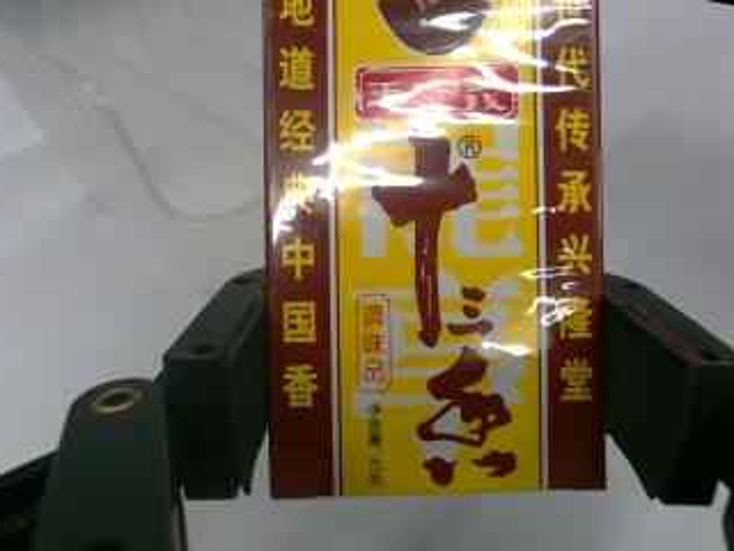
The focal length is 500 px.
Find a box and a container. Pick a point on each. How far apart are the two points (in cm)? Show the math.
Box: pixel (436, 242), depth ≈ 7.9 cm
Container: pixel (131, 74), depth ≈ 19.3 cm
Gap in the image plane ≈ 12.9 cm
Depth gap = 19.3 − 7.9 = 11.4 cm
Total distance = √(gap in the image plane² + depth gap²) = √(12.9² + 11.4²) = 17.2 cm
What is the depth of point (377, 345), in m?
0.08
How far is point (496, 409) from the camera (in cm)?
8.0
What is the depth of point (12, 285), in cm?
20.5
